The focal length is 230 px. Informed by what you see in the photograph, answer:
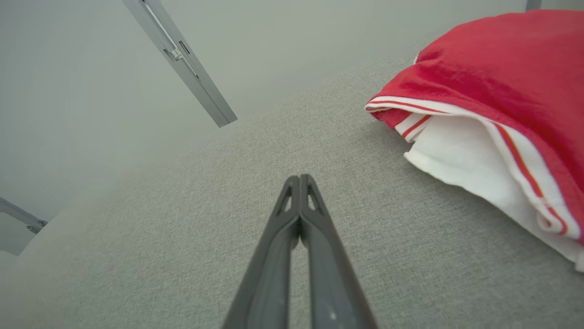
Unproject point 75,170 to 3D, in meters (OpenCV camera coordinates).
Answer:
(-0.801, 0.025, 0.806)

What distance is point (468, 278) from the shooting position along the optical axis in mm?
127

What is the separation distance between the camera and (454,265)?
0.436 feet

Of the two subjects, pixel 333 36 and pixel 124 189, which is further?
pixel 333 36

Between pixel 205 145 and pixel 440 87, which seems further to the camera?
pixel 205 145

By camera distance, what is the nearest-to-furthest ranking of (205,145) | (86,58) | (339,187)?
1. (339,187)
2. (205,145)
3. (86,58)

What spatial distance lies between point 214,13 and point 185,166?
43.5 centimetres

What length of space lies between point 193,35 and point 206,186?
1.632 ft

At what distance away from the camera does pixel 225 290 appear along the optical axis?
0.176 meters

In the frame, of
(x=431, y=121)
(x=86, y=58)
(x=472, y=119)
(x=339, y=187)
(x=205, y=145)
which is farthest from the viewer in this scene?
(x=86, y=58)

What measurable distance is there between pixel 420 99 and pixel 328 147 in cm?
9.8

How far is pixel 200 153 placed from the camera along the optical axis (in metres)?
0.369

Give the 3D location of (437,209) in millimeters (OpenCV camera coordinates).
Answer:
(103, 33, 157)

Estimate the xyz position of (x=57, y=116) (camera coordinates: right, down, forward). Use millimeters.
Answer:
(-737, -149, 672)

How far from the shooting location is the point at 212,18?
1.851 feet

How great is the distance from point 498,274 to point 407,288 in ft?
0.166

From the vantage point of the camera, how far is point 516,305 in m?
0.111

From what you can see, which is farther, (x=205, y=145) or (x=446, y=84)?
(x=205, y=145)

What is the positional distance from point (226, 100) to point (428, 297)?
70.4 cm

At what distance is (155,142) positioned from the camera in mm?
772

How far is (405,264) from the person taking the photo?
0.467ft

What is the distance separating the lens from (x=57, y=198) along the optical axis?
2.885ft

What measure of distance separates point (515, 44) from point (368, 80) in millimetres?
179
